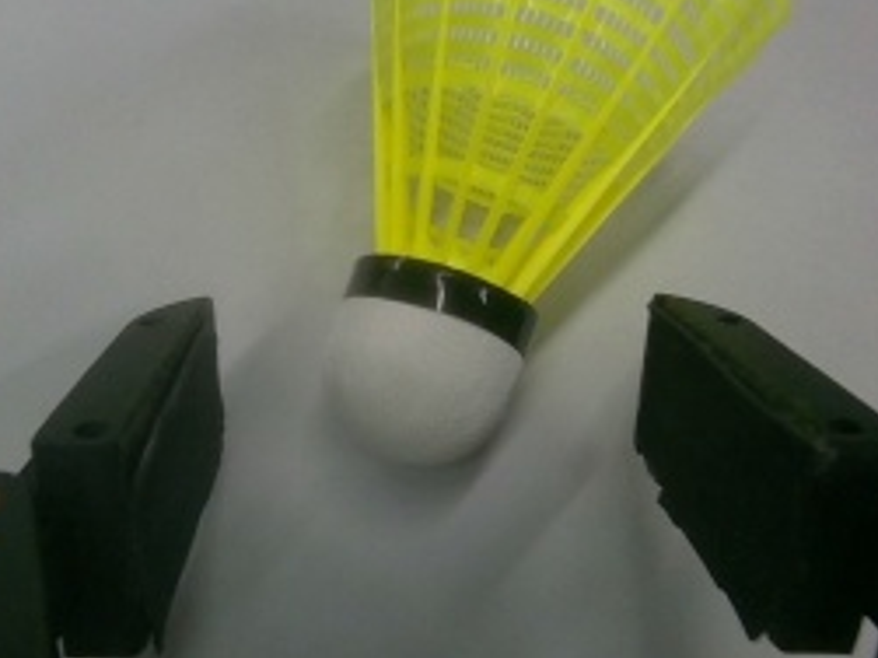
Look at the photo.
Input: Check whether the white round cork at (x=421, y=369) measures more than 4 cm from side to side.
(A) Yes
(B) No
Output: B
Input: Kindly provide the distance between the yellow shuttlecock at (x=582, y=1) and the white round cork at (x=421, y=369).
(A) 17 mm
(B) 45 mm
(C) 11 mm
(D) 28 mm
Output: B
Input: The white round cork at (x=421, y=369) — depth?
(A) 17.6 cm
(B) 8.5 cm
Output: B
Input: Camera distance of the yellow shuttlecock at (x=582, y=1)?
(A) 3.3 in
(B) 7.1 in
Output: A
